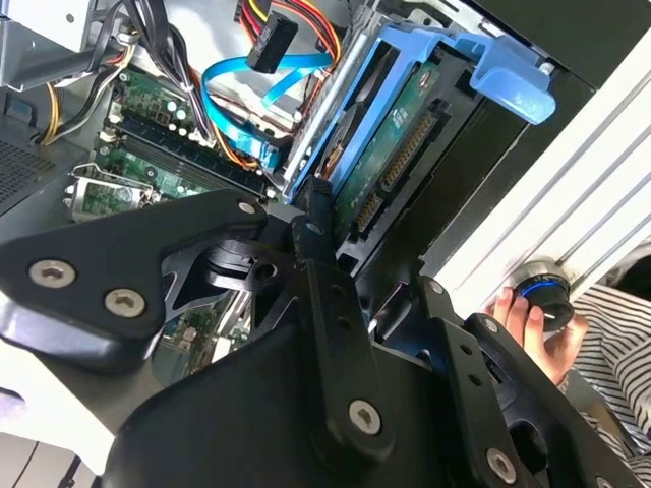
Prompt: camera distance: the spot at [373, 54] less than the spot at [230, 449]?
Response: no

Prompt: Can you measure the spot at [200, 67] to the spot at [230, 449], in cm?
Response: Just about 34.8 centimetres.

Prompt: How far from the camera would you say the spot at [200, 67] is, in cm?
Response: Close to 34.1 centimetres.

